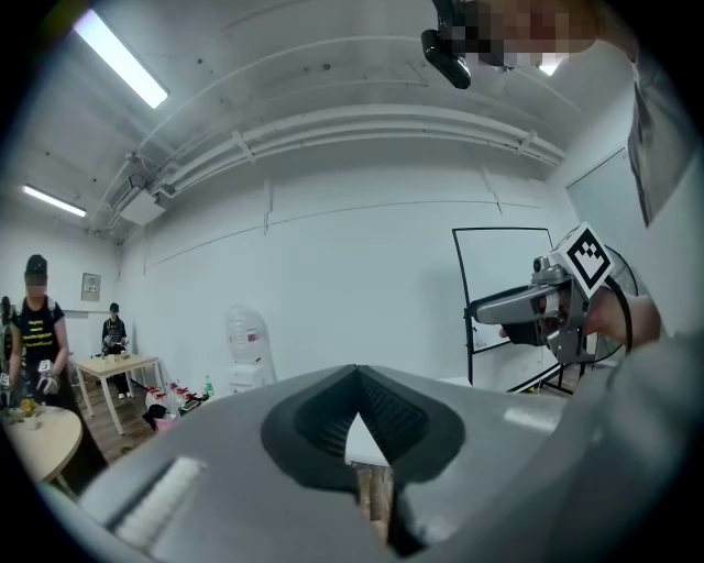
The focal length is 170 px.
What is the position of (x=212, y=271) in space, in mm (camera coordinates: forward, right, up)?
(1461, -1510, 123)

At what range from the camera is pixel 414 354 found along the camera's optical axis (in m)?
1.26

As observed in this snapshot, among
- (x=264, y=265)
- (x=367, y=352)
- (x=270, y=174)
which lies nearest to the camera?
(x=367, y=352)

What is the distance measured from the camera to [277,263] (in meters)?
1.42

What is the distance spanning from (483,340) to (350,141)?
7.569 feet

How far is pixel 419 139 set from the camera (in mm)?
1523

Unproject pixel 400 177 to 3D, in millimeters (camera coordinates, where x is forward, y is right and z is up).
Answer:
(1462, 468, 1050)

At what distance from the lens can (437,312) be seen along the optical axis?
128.4 centimetres

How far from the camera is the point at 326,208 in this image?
145.5 centimetres

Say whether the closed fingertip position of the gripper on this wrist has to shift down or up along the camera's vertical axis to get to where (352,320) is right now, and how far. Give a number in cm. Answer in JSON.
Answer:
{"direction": "down", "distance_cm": 25.6}

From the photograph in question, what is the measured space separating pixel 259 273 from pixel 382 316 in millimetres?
1174

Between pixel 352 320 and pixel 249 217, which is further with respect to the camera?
pixel 249 217

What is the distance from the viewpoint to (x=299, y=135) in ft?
3.62

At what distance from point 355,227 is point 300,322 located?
95.4 centimetres

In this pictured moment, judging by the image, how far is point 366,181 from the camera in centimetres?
147.7

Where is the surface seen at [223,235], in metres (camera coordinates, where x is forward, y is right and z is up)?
(1.503, -1.418, 0.510)

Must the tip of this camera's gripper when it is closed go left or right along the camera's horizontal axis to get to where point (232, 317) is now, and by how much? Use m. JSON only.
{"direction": "left", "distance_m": 0.960}

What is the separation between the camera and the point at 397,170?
4.839 feet

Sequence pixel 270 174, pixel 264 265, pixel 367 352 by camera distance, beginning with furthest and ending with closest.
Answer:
pixel 270 174 → pixel 264 265 → pixel 367 352

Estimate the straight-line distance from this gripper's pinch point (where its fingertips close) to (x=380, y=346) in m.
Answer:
1.28

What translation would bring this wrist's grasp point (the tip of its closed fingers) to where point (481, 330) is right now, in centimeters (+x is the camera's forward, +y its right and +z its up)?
(82.4, 84.7, -27.0)

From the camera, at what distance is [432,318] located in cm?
128.2

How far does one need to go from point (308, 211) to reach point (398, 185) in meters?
0.91

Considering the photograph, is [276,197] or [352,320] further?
[276,197]

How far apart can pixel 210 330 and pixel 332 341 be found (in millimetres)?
1327

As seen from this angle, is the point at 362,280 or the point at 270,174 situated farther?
the point at 270,174

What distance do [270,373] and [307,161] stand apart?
7.132 feet
